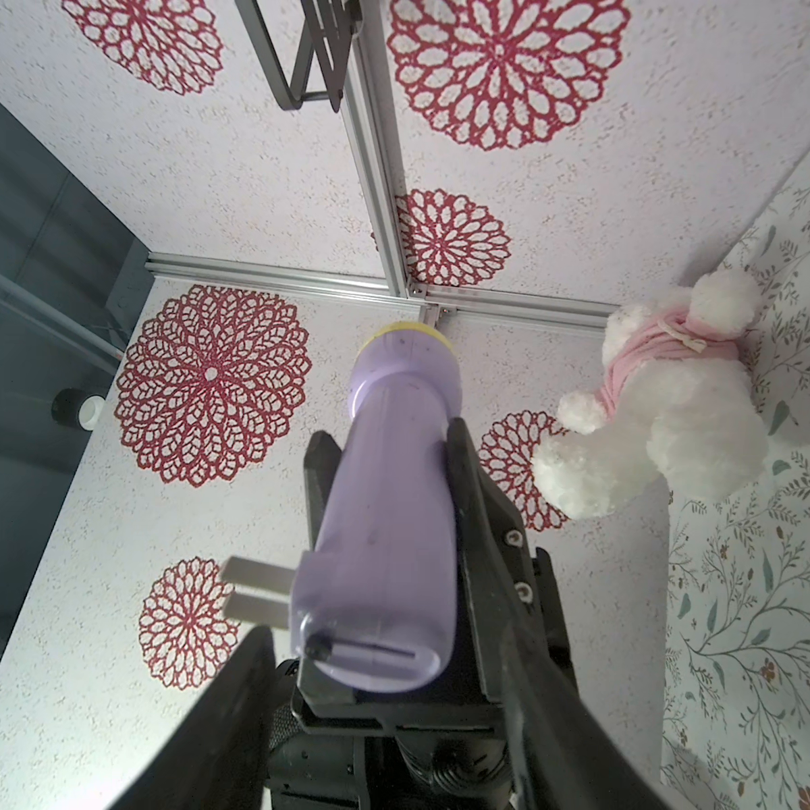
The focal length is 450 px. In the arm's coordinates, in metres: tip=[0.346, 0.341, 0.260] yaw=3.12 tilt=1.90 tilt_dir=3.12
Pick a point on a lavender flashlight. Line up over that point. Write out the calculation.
Lavender flashlight: pixel (372, 595)
Going straight down, the gripper lands at: (390, 655)
Gap right in the image ≈ 0.003 m
Gap up in the image ≈ -0.011 m (as if seen from straight overhead; perspective puts the point's pixel above the landing spot)
Image right, in the arm's axes = (cos(yaw), sin(yaw)) = (cos(3.12), sin(3.12)) = (-1.000, 0.022)
Image up, in the arm's axes = (-sin(yaw), cos(yaw)) = (-0.022, -1.000)
Move = gap right × image right + gap up × image up = 0.003 × (-1.000, 0.022) + (-0.011) × (-0.022, -1.000) = (-0.003, 0.011) m
New position = tip + move = (0.346, 0.341) + (-0.003, 0.011) = (0.343, 0.352) m
Length of the move = √((-0.003)² + 0.011²) = 0.011 m
Lined up before the move (within 0.02 m)? 0.011 < 0.02, so yes
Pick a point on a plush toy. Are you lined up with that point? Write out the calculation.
Plush toy: pixel (669, 417)
Going straight down, the gripper lands at: (390, 655)
Gap right in the image ≈ 0.297 m
Gap up in the image ≈ 0.078 m
Image right, in the arm's axes = (cos(yaw), sin(yaw)) = (cos(3.12), sin(3.12)) = (-1.000, 0.022)
Image up, in the arm's axes = (-sin(yaw), cos(yaw)) = (-0.022, -1.000)
Move = gap right × image right + gap up × image up = 0.297 × (-1.000, 0.022) + 0.078 × (-0.022, -1.000) = (-0.299, -0.071) m
New position = tip + move = (0.346, 0.341) + (-0.299, -0.071) = (0.047, 0.270) m
Length of the move = √((-0.299)² + (-0.071)²) = 0.307 m
Lined up (within 0.02 m)? 0.307 ≥ 0.02, so no
